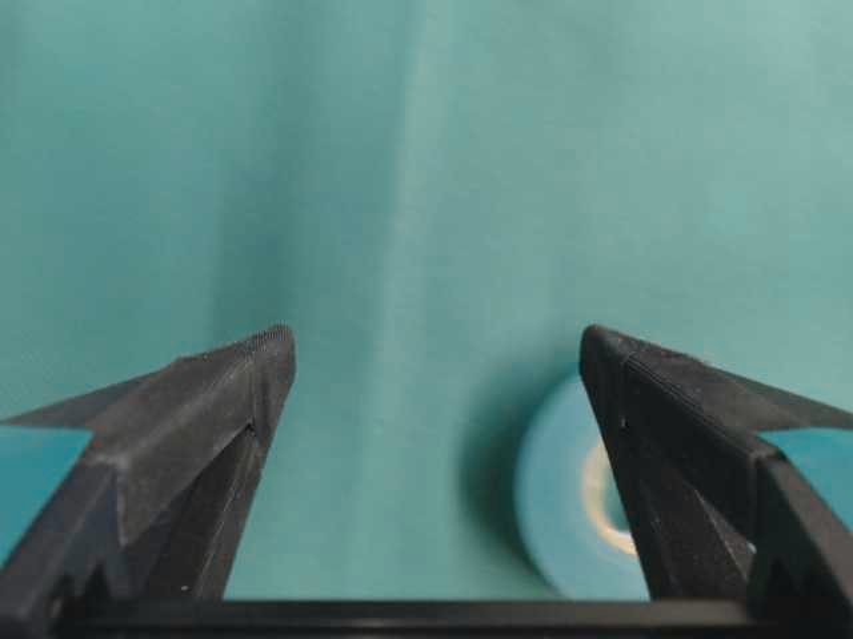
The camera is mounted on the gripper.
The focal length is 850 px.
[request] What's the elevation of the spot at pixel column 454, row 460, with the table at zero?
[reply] It's 0.0 centimetres up.
